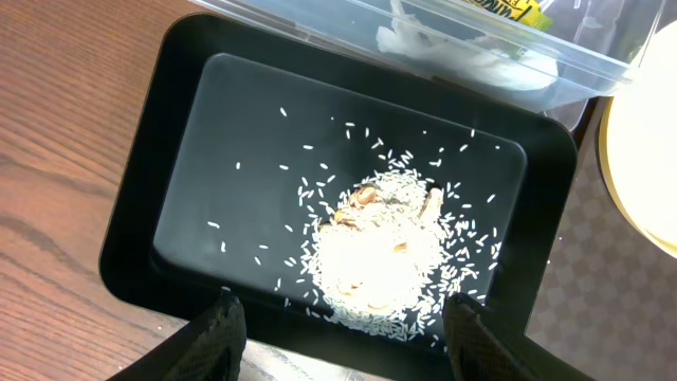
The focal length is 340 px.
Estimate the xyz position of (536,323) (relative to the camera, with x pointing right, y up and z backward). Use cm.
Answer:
(14.7, -9.9, -25.5)

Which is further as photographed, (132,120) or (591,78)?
(132,120)

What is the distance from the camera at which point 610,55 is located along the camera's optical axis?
0.237 m

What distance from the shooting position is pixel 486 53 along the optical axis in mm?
197

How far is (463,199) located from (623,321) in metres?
0.153

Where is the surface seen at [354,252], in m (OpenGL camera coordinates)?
(0.010, -0.043, -0.242)

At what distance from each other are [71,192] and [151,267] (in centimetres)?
8.2

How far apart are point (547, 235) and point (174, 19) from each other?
0.301 metres

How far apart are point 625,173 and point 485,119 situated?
116 mm

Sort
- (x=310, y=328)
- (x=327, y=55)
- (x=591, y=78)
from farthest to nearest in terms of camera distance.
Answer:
1. (x=310, y=328)
2. (x=327, y=55)
3. (x=591, y=78)

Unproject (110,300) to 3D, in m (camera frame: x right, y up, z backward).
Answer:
(-0.172, -0.081, -0.253)

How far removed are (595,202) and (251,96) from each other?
266 mm

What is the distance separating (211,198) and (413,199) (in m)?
0.147

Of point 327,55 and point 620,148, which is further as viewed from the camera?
point 620,148

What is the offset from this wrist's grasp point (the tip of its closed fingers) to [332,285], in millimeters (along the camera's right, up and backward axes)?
(-5, -34, -153)

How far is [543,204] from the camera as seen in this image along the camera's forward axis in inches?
9.14

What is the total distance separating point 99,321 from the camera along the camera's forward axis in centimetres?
25.3

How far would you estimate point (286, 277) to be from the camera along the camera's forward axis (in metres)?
0.252

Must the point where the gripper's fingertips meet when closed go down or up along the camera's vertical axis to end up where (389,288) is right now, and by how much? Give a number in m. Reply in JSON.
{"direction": "down", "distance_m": 0.035}

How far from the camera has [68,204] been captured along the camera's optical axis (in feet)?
0.824

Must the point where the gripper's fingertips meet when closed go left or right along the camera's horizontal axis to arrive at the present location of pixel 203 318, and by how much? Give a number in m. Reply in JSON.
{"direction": "left", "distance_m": 0.030}

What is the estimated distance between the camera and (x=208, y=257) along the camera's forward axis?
25.1 centimetres

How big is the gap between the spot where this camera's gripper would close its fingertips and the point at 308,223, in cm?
15.8

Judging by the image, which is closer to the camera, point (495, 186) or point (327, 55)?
point (327, 55)

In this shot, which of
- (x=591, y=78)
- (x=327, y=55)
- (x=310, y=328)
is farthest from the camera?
(x=310, y=328)

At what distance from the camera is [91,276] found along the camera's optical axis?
25.2 centimetres

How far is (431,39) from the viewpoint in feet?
0.672
